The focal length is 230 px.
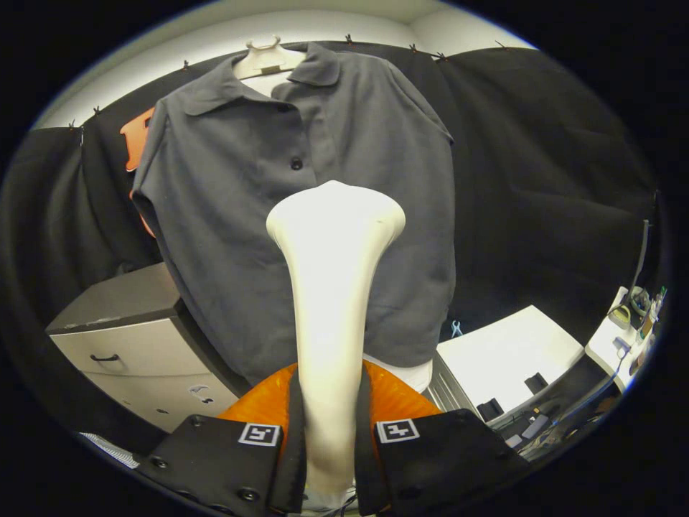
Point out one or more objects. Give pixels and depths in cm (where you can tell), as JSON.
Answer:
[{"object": "cluttered desk", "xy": [624, 330]}, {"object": "dark grey polo shirt", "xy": [237, 216], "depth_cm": 27.6}, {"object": "white garment steamer", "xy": [330, 302], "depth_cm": 12.4}, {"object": "grey drawer cabinet", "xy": [130, 337]}, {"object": "white hanger", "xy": [266, 59]}]

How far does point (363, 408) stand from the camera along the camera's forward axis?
0.08 metres

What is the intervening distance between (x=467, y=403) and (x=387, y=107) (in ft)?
2.79

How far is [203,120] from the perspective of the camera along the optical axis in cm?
22.7

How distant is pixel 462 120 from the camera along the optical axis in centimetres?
87.3

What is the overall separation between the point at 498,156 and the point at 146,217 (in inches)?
51.54

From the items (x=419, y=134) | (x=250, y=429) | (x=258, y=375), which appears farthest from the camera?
(x=258, y=375)

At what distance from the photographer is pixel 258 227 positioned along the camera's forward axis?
0.941 feet

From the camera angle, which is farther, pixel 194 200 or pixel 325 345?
pixel 194 200

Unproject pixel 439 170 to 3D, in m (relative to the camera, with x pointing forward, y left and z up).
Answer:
(0.293, -0.136, 0.143)

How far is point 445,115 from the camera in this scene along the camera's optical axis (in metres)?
0.87

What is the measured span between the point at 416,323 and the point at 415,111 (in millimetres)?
383

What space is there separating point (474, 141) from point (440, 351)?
1090 mm

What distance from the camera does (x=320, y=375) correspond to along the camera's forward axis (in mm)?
105

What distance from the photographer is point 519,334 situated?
2.263ft

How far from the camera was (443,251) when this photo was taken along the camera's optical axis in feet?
1.11

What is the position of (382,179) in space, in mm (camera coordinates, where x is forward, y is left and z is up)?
(307, -54, 125)

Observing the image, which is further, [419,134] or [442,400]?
[442,400]
